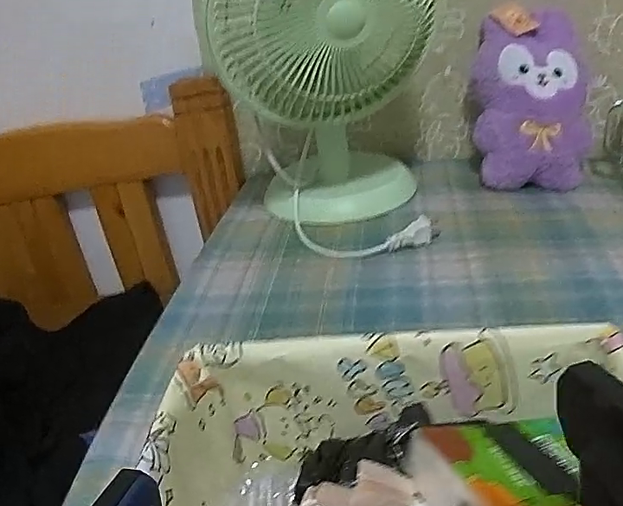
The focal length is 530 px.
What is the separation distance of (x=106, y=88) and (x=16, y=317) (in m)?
0.354

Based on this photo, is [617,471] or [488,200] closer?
[617,471]

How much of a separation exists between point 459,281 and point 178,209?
0.465 m

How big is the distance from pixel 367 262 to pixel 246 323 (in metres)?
0.126

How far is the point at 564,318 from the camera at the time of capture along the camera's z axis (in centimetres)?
36.5

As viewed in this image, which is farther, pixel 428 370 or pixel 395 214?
pixel 395 214

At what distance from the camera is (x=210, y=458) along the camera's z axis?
20.8 centimetres

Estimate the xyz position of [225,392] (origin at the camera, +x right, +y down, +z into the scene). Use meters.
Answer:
(-0.038, 0.059, 0.224)

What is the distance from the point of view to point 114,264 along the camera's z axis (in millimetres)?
812

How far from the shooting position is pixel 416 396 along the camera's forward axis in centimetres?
21.9

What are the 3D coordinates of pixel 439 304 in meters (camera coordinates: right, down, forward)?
(0.099, 0.039, 0.403)

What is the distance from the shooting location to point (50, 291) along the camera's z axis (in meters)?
0.843

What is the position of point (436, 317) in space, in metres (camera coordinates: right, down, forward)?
(0.093, 0.048, 0.388)

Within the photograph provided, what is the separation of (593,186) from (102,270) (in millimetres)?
728

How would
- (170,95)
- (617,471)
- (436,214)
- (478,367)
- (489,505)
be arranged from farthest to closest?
(170,95), (436,214), (478,367), (489,505), (617,471)

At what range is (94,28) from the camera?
643 millimetres

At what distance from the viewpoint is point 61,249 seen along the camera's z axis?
801 millimetres

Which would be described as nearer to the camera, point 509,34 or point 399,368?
point 399,368

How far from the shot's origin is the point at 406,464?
0.629 ft

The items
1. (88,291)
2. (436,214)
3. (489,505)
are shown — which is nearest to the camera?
(489,505)

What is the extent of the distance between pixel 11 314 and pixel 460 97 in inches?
27.42

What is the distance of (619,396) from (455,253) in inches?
15.87

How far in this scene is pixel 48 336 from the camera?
800mm
